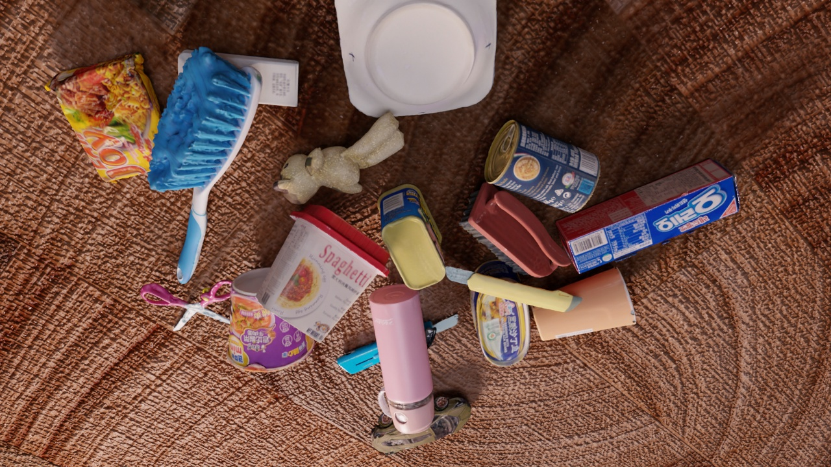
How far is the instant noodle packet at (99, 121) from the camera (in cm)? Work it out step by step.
Edge pixels: (92, 65), (131, 176)
True span parallel to the image plane ≈ 12.8 cm
Span in pixels = √((131 − 92)² + (176 − 65)²) = 118 px
Focal length ≈ 600 px
Depth = focal length × true span ÷ span in pixels = 600 × 12.8 ÷ 118 = 65.1 cm
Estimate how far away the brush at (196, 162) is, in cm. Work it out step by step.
Edge pixels: (255, 69), (176, 277)
True span parallel to the image plane ≈ 24.4 cm
Span in pixels = √((255 − 176)² + (277 − 69)²) = 222 px
Depth = focal length × true span ÷ span in pixels = 600 × 24.4 ÷ 222 = 65.9 cm
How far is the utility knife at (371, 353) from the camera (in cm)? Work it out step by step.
Edge pixels: (339, 367), (458, 320)
True span parallel to the image plane ≈ 17.8 cm
Span in pixels = √((458 − 339)² + (367 − 320)²) = 128 px
Depth = focal length × true span ÷ span in pixels = 600 × 17.8 ÷ 128 = 83.4 cm
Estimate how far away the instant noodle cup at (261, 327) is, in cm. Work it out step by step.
Edge pixels: (267, 267), (267, 371)
True span parallel to the image plane ≈ 13.0 cm
Span in pixels = 371 − 267 = 104 px
Depth = focal length × true span ÷ span in pixels = 600 × 13.0 ÷ 104 = 75.0 cm
